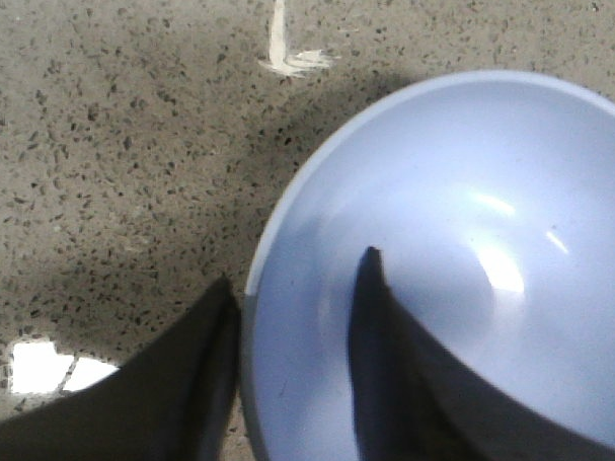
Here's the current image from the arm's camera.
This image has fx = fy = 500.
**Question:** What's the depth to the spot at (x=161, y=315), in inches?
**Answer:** About 6.2 inches from the camera.

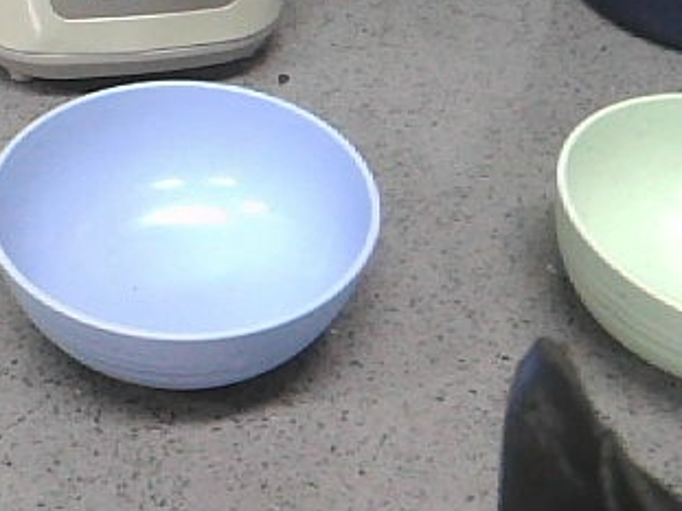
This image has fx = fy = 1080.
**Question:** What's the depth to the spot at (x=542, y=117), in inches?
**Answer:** About 20.1 inches from the camera.

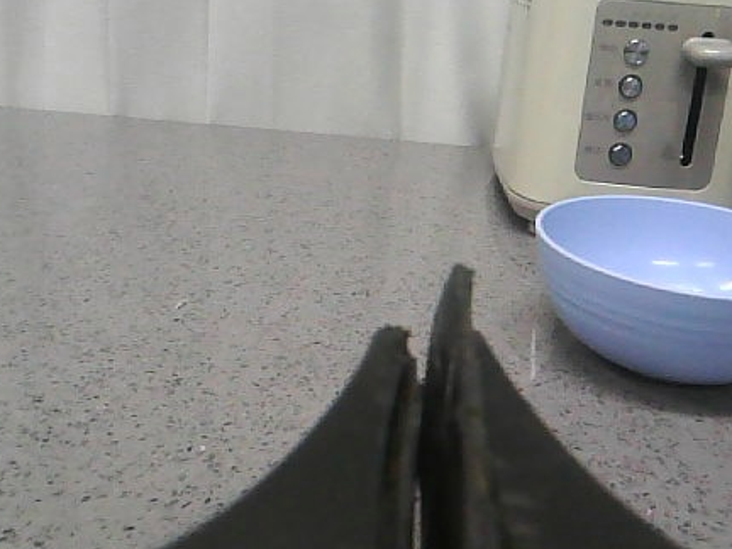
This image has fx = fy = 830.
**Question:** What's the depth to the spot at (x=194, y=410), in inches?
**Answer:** About 12.8 inches from the camera.

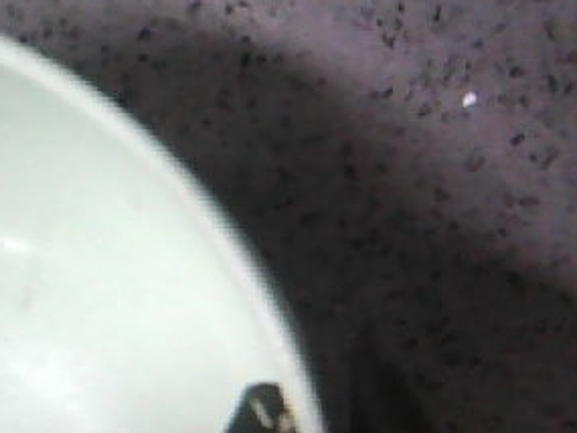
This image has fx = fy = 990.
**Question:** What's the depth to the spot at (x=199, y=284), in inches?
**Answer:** About 5.6 inches from the camera.

